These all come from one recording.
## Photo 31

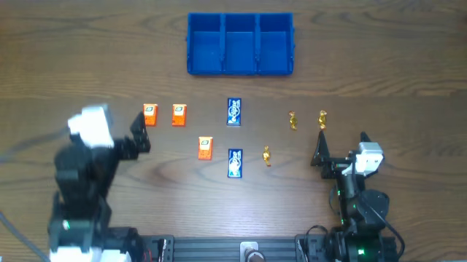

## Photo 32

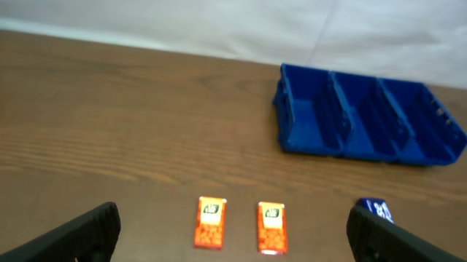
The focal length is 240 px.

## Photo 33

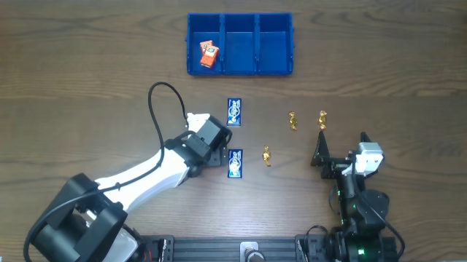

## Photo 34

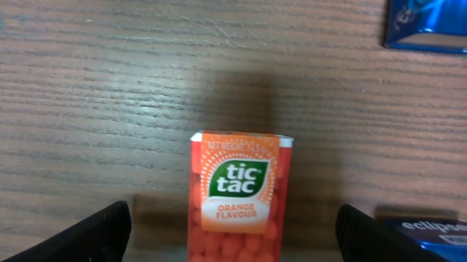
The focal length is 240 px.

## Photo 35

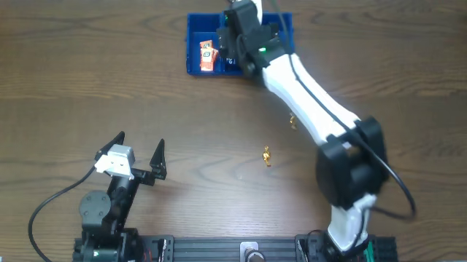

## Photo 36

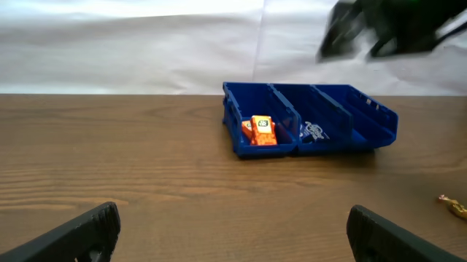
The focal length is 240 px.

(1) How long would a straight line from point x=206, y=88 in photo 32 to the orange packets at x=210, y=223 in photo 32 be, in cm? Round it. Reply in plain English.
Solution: A string stretched from point x=206, y=88 in photo 32 to the orange packets at x=210, y=223 in photo 32 would measure 29 centimeters.
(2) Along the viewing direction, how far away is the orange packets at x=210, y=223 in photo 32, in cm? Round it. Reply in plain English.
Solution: Seen from the camera, the orange packets at x=210, y=223 in photo 32 lies at a depth of 31 centimeters.
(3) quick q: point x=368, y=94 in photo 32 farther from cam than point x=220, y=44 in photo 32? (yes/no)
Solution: no
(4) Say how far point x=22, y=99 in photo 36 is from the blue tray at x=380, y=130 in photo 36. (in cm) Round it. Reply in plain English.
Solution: distance from point x=22, y=99 in photo 36 to the blue tray at x=380, y=130 in photo 36 is roughly 75 centimeters
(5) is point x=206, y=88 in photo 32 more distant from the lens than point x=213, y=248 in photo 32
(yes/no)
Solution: yes
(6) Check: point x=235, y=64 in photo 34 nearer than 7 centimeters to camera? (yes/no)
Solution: no
